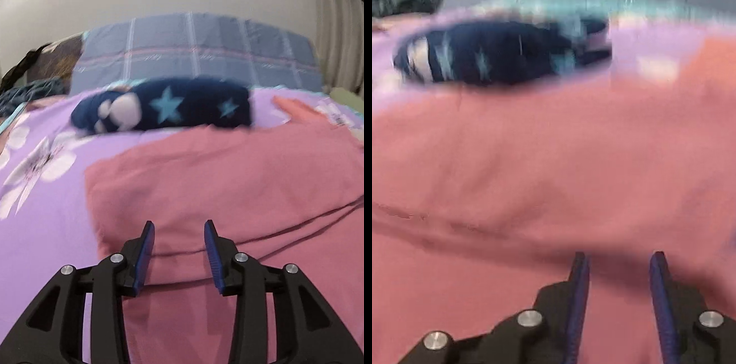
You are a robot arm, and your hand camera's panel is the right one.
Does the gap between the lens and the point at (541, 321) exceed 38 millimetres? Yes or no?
Yes.
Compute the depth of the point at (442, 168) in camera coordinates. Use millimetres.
About 256 millimetres.
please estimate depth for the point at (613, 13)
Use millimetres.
About 655 millimetres.
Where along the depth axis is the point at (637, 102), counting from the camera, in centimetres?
About 26.0 centimetres.
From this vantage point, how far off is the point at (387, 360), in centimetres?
About 14.9 centimetres.
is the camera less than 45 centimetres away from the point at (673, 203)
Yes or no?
Yes.
